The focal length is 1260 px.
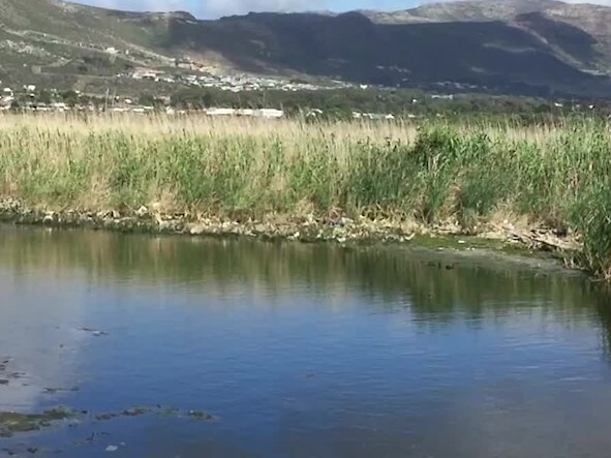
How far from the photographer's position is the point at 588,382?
10.4 metres

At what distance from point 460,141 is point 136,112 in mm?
9775

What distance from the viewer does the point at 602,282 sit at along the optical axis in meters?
15.8

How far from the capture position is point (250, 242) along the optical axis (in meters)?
19.6

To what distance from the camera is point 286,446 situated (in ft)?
26.9

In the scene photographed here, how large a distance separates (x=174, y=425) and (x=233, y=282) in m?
6.73

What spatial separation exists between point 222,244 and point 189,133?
514 centimetres

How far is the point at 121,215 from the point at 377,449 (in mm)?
14583

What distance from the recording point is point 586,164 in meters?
21.1

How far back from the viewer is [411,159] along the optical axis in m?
21.7

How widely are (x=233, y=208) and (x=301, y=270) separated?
202 inches

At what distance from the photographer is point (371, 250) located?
61.7 ft

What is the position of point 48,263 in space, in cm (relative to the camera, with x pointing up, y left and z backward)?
(-46, 346, -1680)

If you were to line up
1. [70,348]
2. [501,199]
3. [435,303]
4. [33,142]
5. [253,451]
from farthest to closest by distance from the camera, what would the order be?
1. [33,142]
2. [501,199]
3. [435,303]
4. [70,348]
5. [253,451]

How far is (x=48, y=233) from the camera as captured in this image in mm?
20498

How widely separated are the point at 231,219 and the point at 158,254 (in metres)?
3.78

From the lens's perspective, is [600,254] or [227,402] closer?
[227,402]

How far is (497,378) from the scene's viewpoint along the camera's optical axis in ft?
33.9

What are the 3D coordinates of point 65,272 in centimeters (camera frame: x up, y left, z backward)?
(-55, 306, -1597)

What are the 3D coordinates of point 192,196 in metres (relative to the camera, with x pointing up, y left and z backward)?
(0.56, 1.97, -21.93)

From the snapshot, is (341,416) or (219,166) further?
(219,166)

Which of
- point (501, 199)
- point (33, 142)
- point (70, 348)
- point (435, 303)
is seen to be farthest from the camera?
point (33, 142)

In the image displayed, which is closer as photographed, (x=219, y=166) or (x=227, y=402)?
(x=227, y=402)
